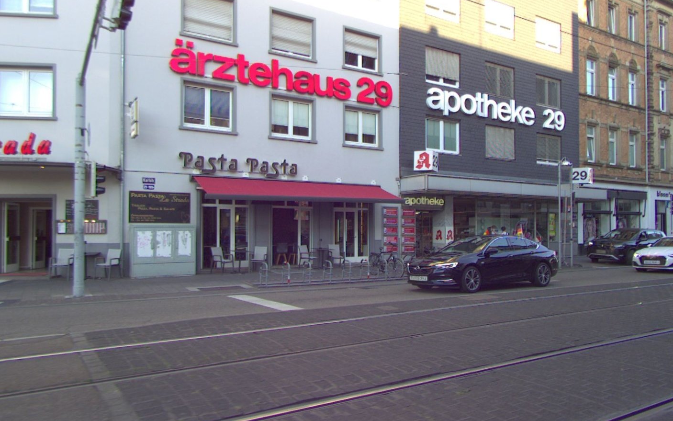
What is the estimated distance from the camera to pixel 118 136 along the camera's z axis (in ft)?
47.5

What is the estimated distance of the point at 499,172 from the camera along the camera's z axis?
2441 cm

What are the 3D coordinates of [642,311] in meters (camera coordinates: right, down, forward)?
(5.16, 1.65, 8.27)

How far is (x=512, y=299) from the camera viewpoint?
31.8 feet

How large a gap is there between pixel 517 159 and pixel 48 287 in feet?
71.9

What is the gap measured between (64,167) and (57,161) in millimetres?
1507

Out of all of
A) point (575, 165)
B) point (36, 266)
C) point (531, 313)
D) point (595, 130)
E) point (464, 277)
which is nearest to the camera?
point (531, 313)

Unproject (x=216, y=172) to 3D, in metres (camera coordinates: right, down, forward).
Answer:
(-4.23, -1.29, 16.30)

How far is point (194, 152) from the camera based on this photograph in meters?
15.9

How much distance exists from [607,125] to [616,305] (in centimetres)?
2535

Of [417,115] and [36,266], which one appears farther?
[417,115]

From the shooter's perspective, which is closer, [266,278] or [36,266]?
[266,278]

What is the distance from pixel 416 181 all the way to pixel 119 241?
11615 mm

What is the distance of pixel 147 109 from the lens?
49.5 ft

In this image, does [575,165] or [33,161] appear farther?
[575,165]

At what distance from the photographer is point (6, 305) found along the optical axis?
30.7 feet

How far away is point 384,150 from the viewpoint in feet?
67.0

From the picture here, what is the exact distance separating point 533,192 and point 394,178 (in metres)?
7.40

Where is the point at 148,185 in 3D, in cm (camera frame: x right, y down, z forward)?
(-614, -78, 1505)

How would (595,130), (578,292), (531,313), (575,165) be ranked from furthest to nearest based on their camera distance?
(595,130) → (575,165) → (578,292) → (531,313)

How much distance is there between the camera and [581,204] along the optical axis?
101ft

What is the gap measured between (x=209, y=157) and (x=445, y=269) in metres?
8.86

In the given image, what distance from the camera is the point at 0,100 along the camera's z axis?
47.4 feet
